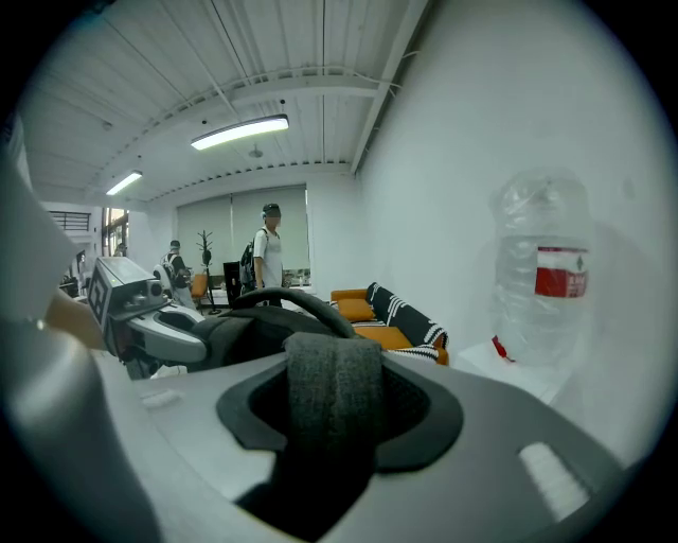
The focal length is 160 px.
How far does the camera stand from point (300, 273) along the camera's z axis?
3.315m

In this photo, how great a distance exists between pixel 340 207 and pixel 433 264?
243.3 centimetres

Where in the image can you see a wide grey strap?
(331,408)

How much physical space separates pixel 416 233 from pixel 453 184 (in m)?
0.497

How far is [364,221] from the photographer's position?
104.33 inches

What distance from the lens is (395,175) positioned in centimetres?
140.5

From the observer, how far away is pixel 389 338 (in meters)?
1.086

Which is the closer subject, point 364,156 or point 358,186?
point 364,156

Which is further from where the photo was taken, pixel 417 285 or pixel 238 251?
pixel 238 251

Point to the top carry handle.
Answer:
[293, 297]

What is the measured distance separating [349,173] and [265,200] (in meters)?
1.832

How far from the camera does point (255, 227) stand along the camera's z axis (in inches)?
121.62

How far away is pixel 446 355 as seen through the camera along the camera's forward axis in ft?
2.662

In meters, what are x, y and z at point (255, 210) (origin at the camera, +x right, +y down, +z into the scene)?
(-1.807, -1.326, 3.038)

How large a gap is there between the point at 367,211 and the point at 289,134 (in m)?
1.685

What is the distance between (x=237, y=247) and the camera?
311.6 cm

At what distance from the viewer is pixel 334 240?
120.31 inches

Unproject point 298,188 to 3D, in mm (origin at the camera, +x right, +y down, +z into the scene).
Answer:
(-885, -1764, 3041)

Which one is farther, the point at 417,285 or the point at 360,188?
the point at 360,188
